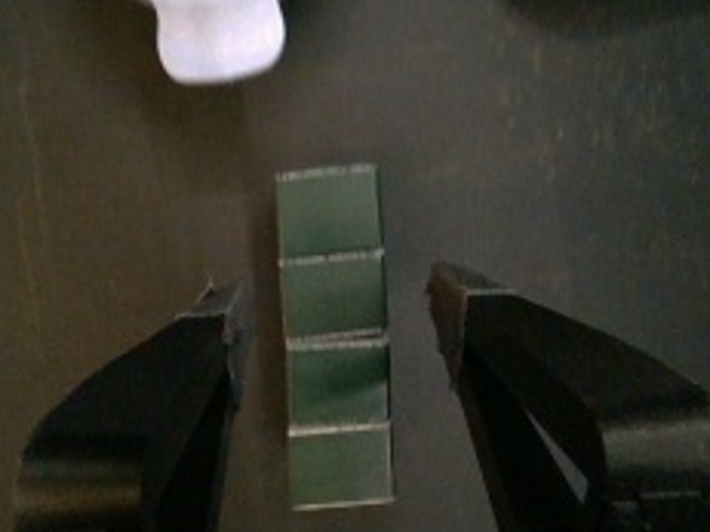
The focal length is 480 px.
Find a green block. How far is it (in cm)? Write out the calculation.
Position in the image: (324, 210)
Edge pixels: (281, 215), (376, 207)
Apparent size = √((376 − 281)² + (215 − 207)²) = 95 px
Physical size ≈ 2.8 cm
Depth = focal length × physical size ÷ apparent size = 480 × 2.8 ÷ 95 = 14.1 cm
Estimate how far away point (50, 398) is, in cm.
18.9
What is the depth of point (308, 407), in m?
0.143
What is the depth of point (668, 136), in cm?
18.9
